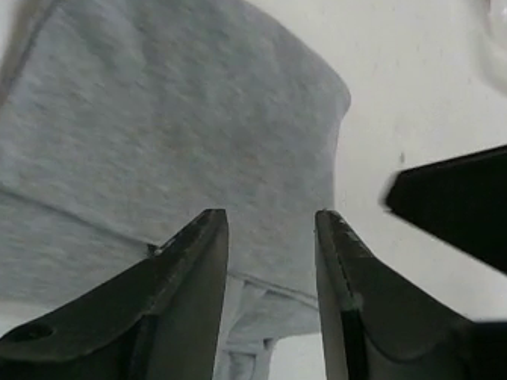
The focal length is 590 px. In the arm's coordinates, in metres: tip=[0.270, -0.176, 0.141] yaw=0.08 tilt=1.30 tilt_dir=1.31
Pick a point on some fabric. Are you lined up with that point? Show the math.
Fabric: pixel (158, 103)
Spot straight below the gripper: (31, 253)
Error right in the image ≈ 0.050 m
Error up in the image ≈ 0.071 m
Image right, in the arm's axes = (cos(yaw), sin(yaw)) = (cos(0.08), sin(0.08)) = (0.997, 0.080)
Image up, in the arm's axes = (-sin(yaw), cos(yaw)) = (-0.080, 0.997)
Move = error right × image right + error up × image up = 0.050 × (0.997, 0.080) + 0.071 × (-0.080, 0.997) = (0.044, 0.075) m
Target = tip + move = (0.270, -0.176) + (0.044, 0.075) = (0.314, -0.101) m
Distance to move = √(0.044² + 0.075²) = 0.087 m
Lined up (within 0.02 m)? 0.087 ≥ 0.02, so no
